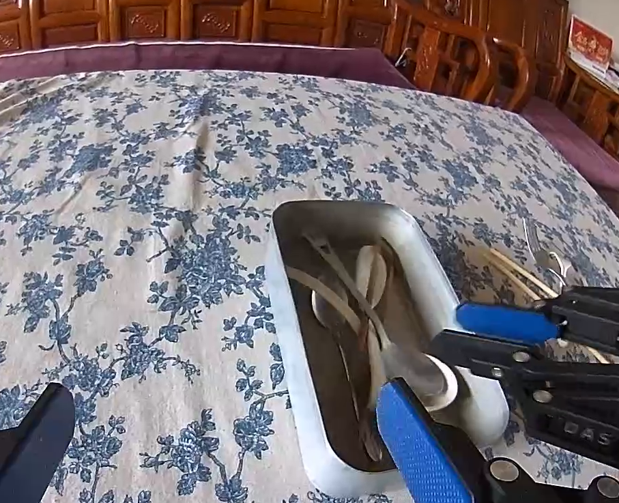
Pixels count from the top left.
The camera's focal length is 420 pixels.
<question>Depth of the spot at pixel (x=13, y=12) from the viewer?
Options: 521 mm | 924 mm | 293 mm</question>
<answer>924 mm</answer>
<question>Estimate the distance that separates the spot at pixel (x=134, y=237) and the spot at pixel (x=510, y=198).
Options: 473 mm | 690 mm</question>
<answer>473 mm</answer>
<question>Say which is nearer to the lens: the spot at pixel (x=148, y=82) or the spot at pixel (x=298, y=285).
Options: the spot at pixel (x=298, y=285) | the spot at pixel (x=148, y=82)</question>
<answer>the spot at pixel (x=298, y=285)</answer>
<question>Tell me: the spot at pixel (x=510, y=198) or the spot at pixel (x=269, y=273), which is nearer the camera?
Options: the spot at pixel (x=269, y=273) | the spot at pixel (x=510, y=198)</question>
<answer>the spot at pixel (x=269, y=273)</answer>
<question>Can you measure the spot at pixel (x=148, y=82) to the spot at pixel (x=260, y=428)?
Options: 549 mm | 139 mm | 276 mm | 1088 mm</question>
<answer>549 mm</answer>
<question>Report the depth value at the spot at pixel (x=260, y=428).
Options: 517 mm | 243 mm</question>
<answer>243 mm</answer>
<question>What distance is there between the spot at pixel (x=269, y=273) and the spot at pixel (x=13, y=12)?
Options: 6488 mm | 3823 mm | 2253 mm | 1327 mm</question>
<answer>1327 mm</answer>
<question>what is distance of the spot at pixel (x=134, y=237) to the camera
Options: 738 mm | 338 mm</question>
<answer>338 mm</answer>
